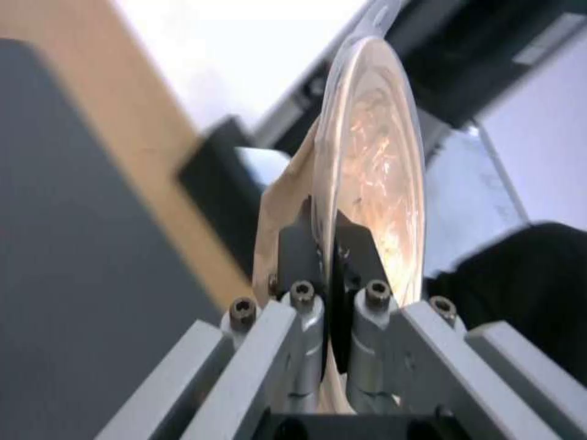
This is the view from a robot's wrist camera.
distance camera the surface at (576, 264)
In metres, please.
The distance from the camera to the surface at (576, 264) is 0.932 m.
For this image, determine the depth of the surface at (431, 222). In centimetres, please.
From where the picture was taken, the surface at (431, 222) is about 248.1 cm away.
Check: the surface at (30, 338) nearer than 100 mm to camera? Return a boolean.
False
